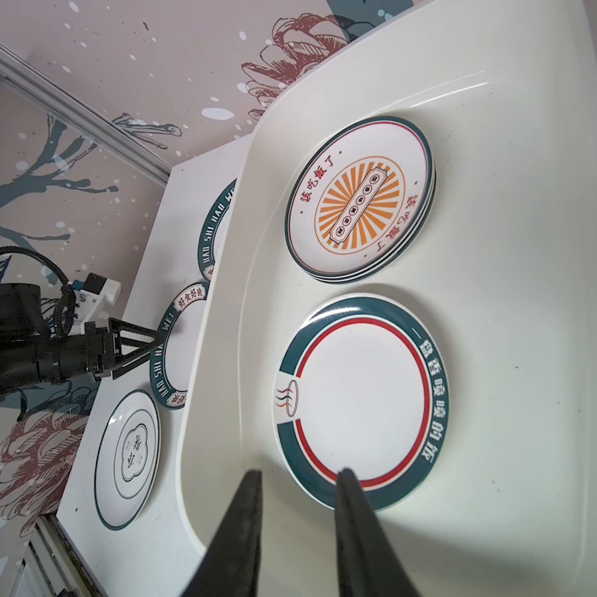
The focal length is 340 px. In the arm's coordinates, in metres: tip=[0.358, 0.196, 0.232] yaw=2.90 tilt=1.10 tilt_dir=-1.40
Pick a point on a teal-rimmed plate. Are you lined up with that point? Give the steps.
Teal-rimmed plate: at (360, 386)
Where the gripper would land, going straight down: (476, 480)
Gap right in the image ≈ -0.081 m
Gap up in the image ≈ 0.073 m
Image right, in the arm's axes = (cos(yaw), sin(yaw)) = (cos(2.90), sin(2.90)) = (-0.971, 0.239)
Image up, in the arm's axes = (-sin(yaw), cos(yaw)) = (-0.239, -0.971)
Move = gap right · image right + gap up · image up = -0.081 · (-0.971, 0.239) + 0.073 · (-0.239, -0.971) = (0.061, -0.090) m
New position = tip + move = (0.358, 0.196) + (0.061, -0.090) = (0.419, 0.106) m
Distance to move = √(0.061² + (-0.090)²) = 0.109 m
Lined up (within 0.02 m)? 0.109 ≥ 0.02, so no
